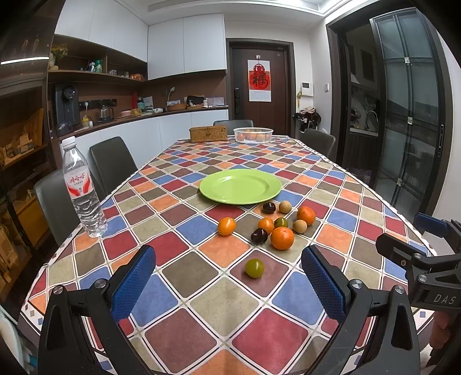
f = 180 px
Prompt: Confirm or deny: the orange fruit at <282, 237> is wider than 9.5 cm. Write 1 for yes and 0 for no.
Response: 0

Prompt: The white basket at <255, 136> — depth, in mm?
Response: About 1024 mm.

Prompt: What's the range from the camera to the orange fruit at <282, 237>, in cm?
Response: About 27.0 cm.

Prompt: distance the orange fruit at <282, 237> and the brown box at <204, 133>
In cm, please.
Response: About 102.4 cm.

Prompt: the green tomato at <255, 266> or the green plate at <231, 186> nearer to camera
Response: The green tomato.

